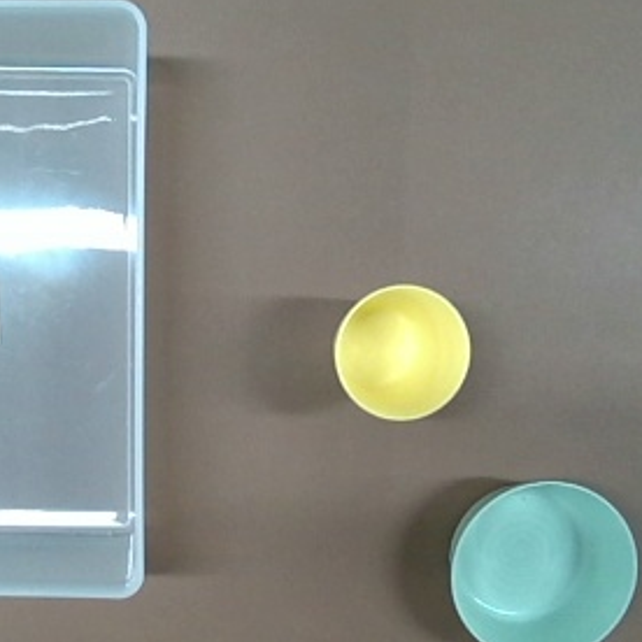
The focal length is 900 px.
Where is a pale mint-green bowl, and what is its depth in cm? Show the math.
Pixel: (540, 552)
Opposite edges: (452, 572), (636, 572)
Size in pixels = 636 − 452 = 184 px
True size ≈ 11.6 cm
Distance = focal length × true size ÷ size in pixels = 900 × 11.6 ÷ 184 = 56.7 cm
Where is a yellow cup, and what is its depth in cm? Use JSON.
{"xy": [401, 350], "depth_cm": 58.7}
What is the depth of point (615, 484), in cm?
60.8
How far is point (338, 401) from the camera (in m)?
0.60
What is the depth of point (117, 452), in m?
0.60
